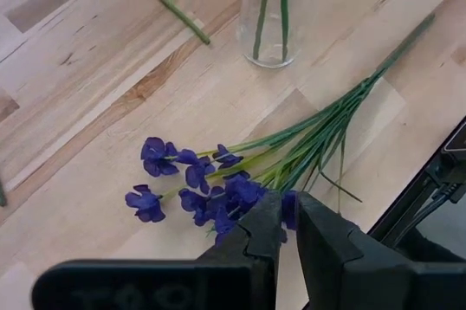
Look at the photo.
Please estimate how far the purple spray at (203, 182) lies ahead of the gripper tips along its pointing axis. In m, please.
~0.078 metres

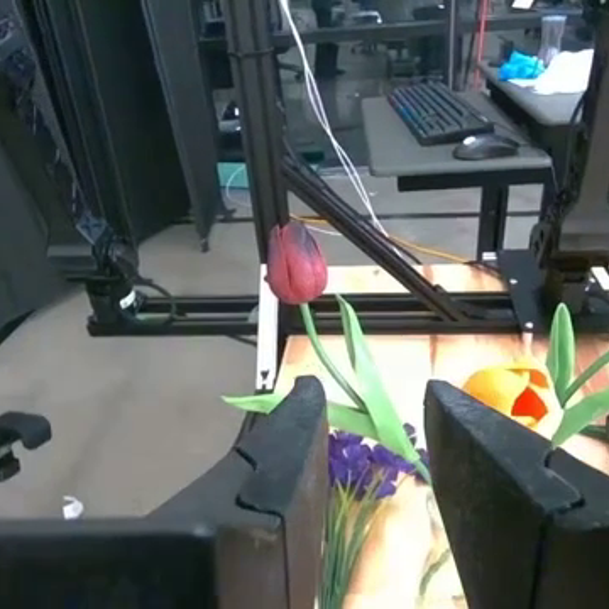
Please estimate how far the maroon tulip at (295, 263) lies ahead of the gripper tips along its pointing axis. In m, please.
~0.192 metres

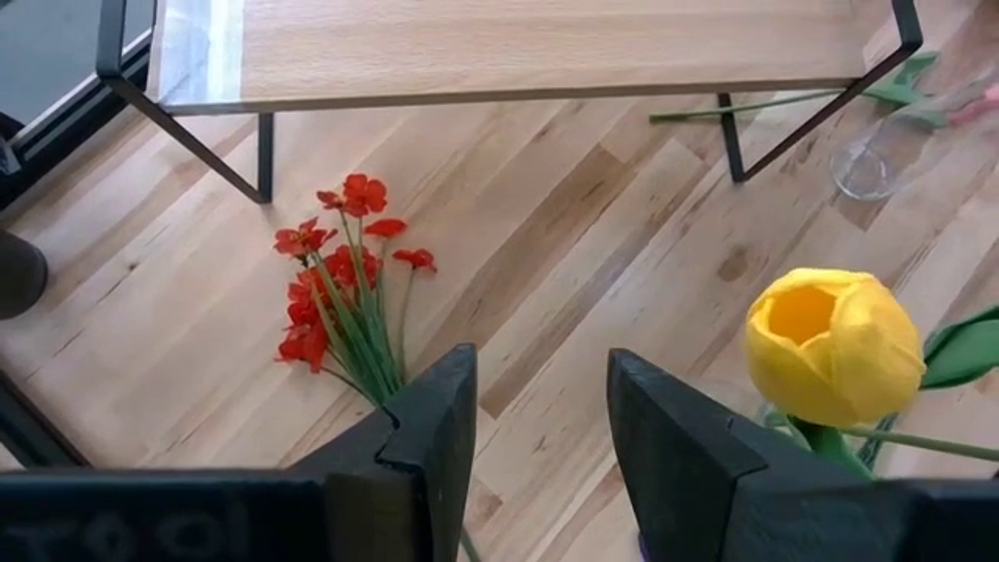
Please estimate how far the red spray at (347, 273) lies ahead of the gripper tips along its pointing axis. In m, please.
~0.257 metres

